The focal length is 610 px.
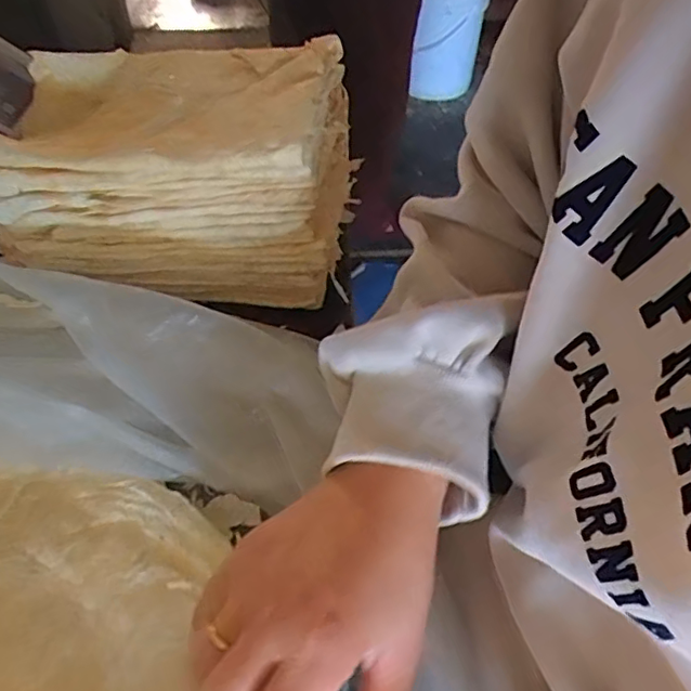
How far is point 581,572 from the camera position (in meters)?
0.243

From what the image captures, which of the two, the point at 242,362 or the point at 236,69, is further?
the point at 236,69

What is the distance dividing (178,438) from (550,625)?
0.225m

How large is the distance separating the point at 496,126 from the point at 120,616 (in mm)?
334

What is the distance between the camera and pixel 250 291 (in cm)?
49.4

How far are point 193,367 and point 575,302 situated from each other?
237 millimetres

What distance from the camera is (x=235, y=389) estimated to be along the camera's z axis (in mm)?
395

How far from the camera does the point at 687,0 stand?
0.639 feet

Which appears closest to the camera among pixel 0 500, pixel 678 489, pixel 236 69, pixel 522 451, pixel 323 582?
pixel 678 489

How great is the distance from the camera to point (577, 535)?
0.241m

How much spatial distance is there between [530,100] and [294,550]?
0.799ft

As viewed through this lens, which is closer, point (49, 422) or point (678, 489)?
point (678, 489)

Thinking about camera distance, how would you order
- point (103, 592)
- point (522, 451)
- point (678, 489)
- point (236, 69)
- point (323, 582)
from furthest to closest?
1. point (236, 69)
2. point (103, 592)
3. point (522, 451)
4. point (323, 582)
5. point (678, 489)

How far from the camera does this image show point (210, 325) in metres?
0.406

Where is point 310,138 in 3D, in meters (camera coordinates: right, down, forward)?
(-0.025, -0.148, 0.427)

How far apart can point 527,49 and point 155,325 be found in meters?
0.272

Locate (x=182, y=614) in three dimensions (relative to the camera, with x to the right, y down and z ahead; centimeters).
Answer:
(-8.6, 14.1, 32.5)

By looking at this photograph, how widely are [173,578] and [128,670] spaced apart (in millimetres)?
49

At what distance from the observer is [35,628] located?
1.099 feet

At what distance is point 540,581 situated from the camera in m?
0.300

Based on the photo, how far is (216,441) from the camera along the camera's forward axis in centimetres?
37.5

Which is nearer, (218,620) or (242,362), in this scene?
(218,620)

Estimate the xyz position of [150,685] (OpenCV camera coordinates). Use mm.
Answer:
(-99, 171, 313)
